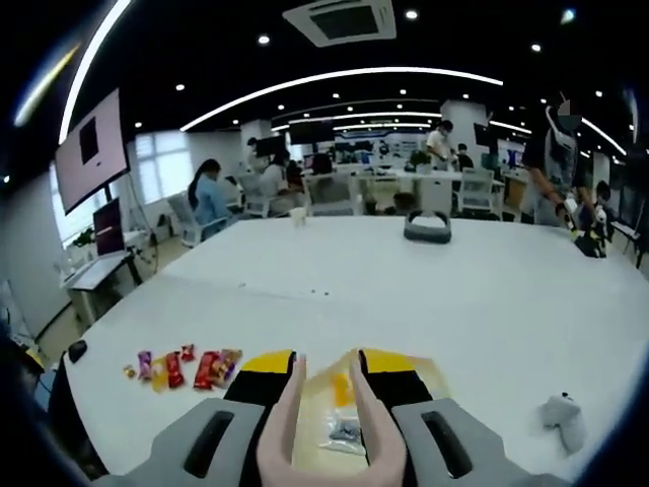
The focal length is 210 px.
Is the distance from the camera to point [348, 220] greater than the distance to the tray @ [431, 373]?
Yes

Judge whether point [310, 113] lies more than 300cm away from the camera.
Yes

